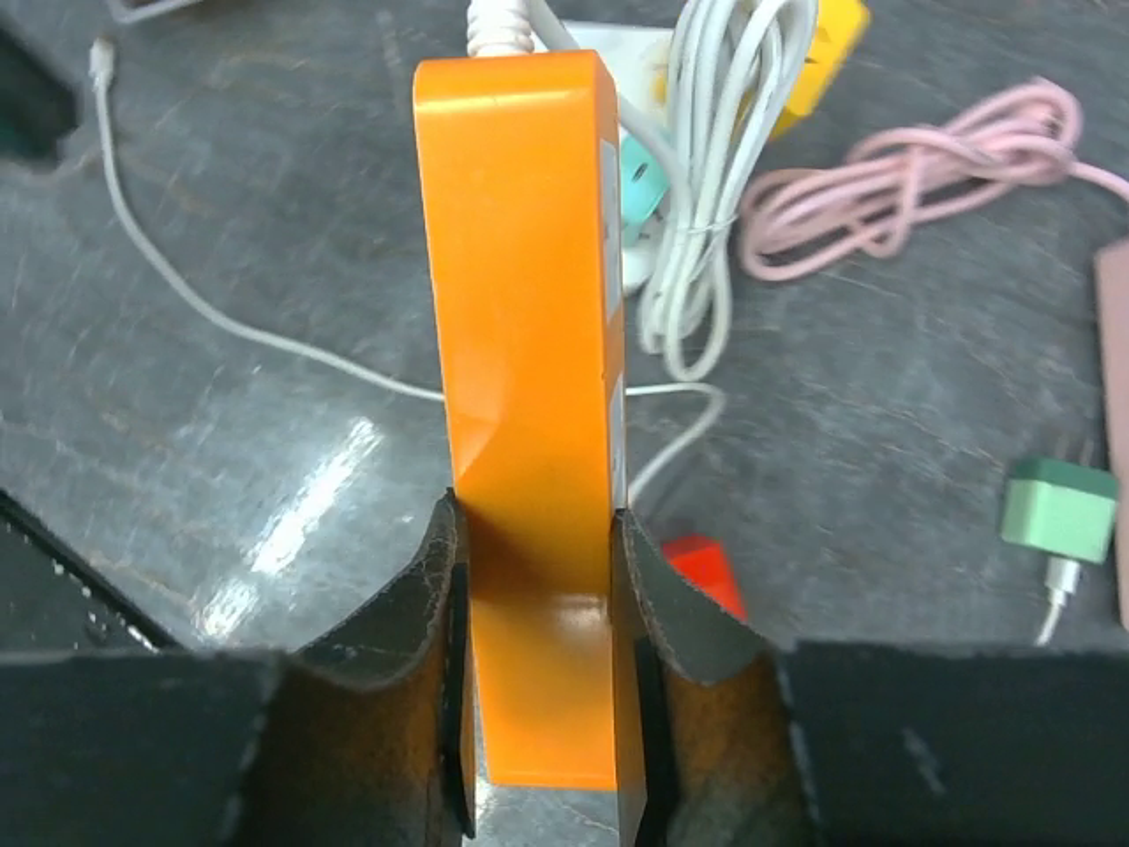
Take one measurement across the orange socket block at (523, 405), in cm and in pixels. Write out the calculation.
Physical size ~ 15.3 cm
Opposite edges: (514, 57), (533, 785)
Apparent size = sqrt((533 - 514)**2 + (785 - 57)**2) = 728 px
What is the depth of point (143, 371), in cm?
37.0
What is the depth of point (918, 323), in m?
0.370
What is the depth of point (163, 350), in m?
0.370
